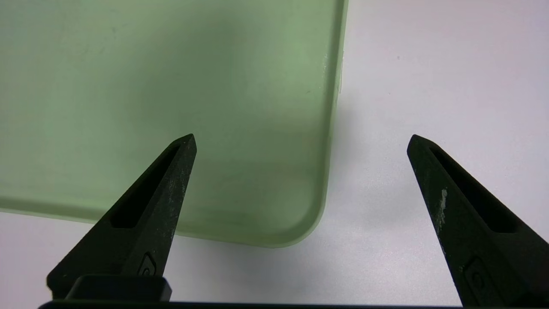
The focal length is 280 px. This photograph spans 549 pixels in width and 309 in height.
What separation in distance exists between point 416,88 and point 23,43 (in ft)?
0.952

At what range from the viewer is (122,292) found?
5.3 centimetres

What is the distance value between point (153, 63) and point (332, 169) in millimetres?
150

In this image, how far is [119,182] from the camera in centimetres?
20.5

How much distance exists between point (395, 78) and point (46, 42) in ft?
0.845

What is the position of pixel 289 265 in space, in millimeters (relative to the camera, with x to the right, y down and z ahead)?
(9, 78, 199)

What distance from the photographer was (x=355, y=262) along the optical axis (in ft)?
0.644

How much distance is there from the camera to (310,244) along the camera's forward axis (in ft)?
0.650

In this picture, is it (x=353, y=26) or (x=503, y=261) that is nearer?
(x=503, y=261)

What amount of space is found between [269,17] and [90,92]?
0.143 metres

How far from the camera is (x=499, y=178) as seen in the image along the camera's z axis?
190 millimetres

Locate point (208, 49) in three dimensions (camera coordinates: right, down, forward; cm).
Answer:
(-4.9, -7.6, 19.9)

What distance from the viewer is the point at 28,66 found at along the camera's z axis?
20.8 cm

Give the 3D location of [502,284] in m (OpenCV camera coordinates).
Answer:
(0.051, 0.029, 0.062)

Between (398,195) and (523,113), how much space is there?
0.334 ft

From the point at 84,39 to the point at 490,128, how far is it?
0.298m

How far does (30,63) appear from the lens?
0.680 feet

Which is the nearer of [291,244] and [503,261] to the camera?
[503,261]

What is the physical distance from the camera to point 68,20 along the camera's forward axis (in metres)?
0.205

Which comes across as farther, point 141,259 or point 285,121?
point 285,121

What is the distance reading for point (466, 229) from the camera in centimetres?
7.5
